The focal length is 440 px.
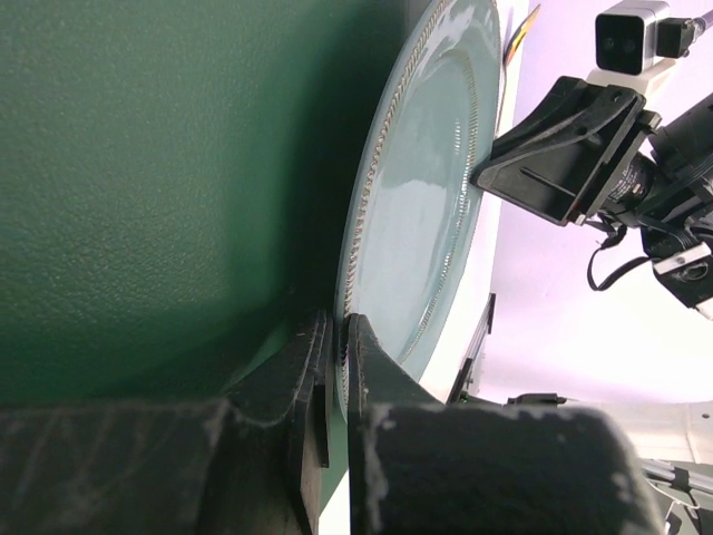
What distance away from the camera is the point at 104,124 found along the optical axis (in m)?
0.082

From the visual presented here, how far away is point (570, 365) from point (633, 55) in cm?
68.9

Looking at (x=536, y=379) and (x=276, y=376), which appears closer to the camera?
(x=276, y=376)

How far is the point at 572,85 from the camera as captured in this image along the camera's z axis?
0.327 meters

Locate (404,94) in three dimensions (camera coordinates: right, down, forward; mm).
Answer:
(15, -62, 152)

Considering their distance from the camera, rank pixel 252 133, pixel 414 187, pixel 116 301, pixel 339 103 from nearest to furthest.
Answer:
pixel 116 301 → pixel 252 133 → pixel 339 103 → pixel 414 187

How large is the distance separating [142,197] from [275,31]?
6.3 cm

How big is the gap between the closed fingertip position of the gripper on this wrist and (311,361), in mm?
52

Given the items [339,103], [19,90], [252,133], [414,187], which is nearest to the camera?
[19,90]

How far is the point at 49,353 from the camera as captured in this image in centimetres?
8.1

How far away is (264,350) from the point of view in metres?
0.148

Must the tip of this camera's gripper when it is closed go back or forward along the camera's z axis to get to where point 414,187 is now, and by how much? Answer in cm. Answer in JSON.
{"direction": "forward", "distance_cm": 8.5}

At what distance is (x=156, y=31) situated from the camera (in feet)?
0.290

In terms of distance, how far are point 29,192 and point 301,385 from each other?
0.189 feet

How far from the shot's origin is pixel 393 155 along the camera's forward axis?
19.5 centimetres

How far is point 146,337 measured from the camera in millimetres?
101

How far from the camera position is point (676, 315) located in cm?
73.8

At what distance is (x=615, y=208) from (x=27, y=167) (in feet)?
1.309

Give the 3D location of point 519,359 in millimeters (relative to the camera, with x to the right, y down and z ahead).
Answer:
(330, 183, 907)

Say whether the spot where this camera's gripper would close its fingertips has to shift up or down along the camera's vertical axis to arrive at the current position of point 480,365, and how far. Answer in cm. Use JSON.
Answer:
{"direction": "down", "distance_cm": 17.4}

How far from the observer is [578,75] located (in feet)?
2.156

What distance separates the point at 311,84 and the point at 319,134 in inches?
0.68

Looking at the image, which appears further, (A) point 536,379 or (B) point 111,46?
(A) point 536,379

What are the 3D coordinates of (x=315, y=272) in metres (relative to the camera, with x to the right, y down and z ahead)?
(-0.018, 0.000, 0.173)

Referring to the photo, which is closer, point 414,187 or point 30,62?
point 30,62

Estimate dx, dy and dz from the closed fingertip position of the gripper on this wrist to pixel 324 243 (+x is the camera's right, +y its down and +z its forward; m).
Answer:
(-0.010, -0.027, 0.025)

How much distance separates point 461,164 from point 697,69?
542 mm
